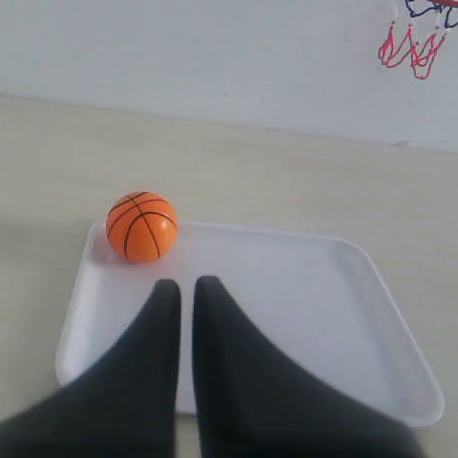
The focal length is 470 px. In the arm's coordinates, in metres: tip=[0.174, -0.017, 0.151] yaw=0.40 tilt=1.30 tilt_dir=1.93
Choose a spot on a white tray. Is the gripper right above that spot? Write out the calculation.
White tray: at (294, 316)
Spot straight below the gripper: below the image
Offset right in the image ≈ 0.114 m
Offset up in the image ≈ 0.175 m
Image right, in the arm's axes = (cos(yaw), sin(yaw)) = (cos(0.40), sin(0.40)) = (0.921, 0.389)
Image up, in the arm's axes = (-sin(yaw), cos(yaw)) = (-0.389, 0.921)
Move = offset right × image right + offset up × image up = 0.114 × (0.921, 0.389) + 0.175 × (-0.389, 0.921) = (0.037, 0.206) m
Target = tip + move = (0.174, -0.017) + (0.037, 0.206) = (0.211, 0.189) m
Distance to move = √(0.037² + 0.206²) = 0.209 m
Lined up (within 0.02 m)? 0.209 ≥ 0.02, so no
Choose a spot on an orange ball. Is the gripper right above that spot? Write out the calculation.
Orange ball: at (142, 226)
Spot straight below the gripper: below the image
Offset right in the image ≈ -0.015 m
Offset up in the image ≈ 0.211 m
Image right, in the arm's axes = (cos(yaw), sin(yaw)) = (cos(0.40), sin(0.40)) = (0.921, 0.389)
Image up, in the arm's axes = (-sin(yaw), cos(yaw)) = (-0.389, 0.921)
Move = offset right × image right + offset up × image up = -0.015 × (0.921, 0.389) + 0.211 × (-0.389, 0.921) = (-0.096, 0.188) m
Target = tip + move = (0.174, -0.017) + (-0.096, 0.188) = (0.078, 0.171) m
Distance to move = √((-0.096)² + 0.188²) = 0.211 m
Lined up (within 0.02 m)? 0.211 ≥ 0.02, so no
